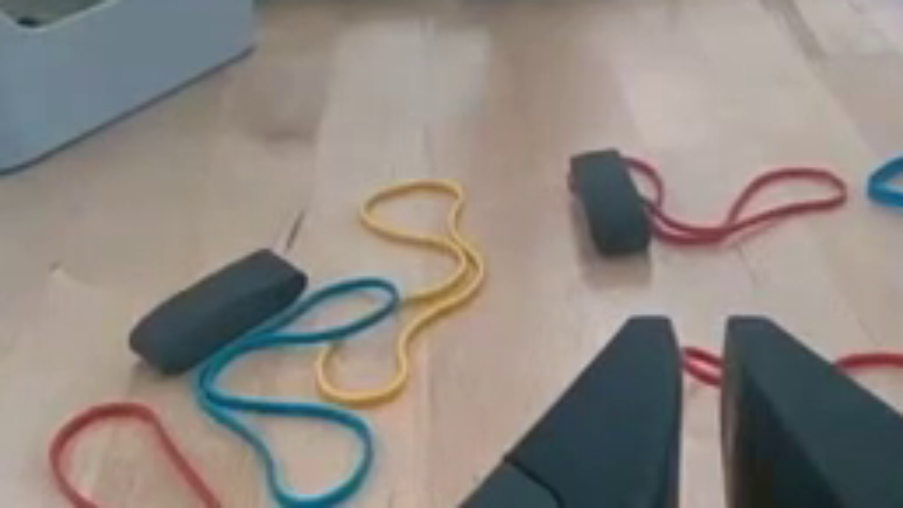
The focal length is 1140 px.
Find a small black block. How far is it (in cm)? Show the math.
Location: (243, 292)
Edges: (141, 358), (288, 263)
Size in pixels = √((288 − 141)² + (358 − 263)²) = 175 px
Physical size ≈ 5.6 cm
Distance from the camera = focal length × physical size ÷ size in pixels = 1140 × 5.6 ÷ 175 = 36.5 cm
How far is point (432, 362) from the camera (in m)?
0.363
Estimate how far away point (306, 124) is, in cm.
52.5
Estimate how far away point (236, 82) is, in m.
0.570
